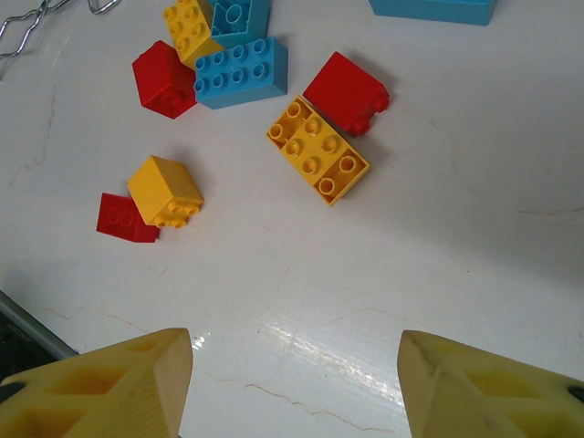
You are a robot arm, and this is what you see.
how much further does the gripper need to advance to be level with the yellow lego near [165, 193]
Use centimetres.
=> 15.2
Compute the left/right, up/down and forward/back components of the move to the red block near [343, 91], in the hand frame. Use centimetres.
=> right: 2.7; up: 4.6; forward: 14.5
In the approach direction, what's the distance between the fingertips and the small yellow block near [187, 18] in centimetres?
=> 22.1
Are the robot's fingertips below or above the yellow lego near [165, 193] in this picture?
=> below
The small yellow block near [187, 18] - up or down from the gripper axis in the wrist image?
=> up
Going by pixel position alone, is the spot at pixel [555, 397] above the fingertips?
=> no
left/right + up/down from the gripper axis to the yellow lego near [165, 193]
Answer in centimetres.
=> left: 8.6; down: 2.0
